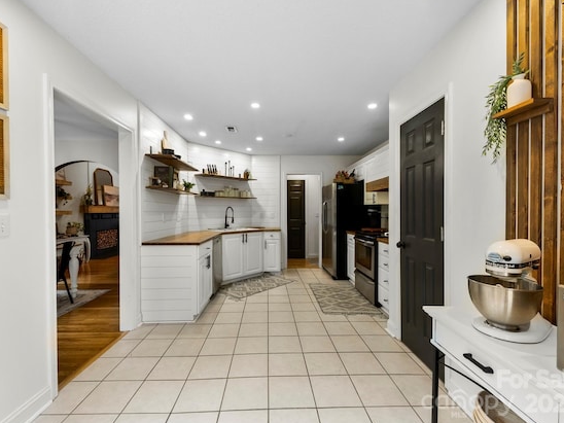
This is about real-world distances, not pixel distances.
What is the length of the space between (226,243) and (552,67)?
3999mm

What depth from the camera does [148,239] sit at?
316cm

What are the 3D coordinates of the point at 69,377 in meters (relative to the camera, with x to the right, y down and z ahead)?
(-1.63, 1.27, 2.01)

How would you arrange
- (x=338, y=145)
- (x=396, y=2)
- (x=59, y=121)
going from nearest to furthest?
1. (x=396, y=2)
2. (x=59, y=121)
3. (x=338, y=145)

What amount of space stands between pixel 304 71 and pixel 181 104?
153 centimetres

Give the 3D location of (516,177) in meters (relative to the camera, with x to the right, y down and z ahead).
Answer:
(1.21, -0.18, 1.44)

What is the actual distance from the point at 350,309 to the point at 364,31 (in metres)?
2.95

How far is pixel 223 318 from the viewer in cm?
315

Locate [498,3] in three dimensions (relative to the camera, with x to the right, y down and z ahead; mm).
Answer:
(1203, -1159, 1534)

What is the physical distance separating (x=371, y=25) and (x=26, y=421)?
3.27 metres

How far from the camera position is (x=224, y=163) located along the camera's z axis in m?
5.34

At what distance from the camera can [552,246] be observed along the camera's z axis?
1.26 metres

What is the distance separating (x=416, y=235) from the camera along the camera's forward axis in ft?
7.73

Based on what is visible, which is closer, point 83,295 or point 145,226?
point 145,226

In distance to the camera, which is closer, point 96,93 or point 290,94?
point 96,93

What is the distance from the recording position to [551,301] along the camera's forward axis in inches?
49.6

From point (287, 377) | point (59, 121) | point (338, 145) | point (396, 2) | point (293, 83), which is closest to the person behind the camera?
point (396, 2)

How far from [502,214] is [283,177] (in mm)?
4500

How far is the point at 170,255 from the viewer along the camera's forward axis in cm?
300

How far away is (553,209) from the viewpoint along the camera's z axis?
4.11ft

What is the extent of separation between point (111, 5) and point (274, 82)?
4.56 feet

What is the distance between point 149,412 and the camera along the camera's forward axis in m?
1.68

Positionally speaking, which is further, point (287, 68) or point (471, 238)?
point (287, 68)
